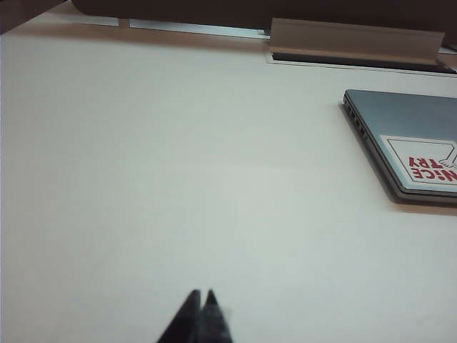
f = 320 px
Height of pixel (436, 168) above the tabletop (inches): 0.8
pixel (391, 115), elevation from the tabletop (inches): 0.8
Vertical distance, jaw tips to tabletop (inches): 4.8
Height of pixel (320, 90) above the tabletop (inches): 0.0
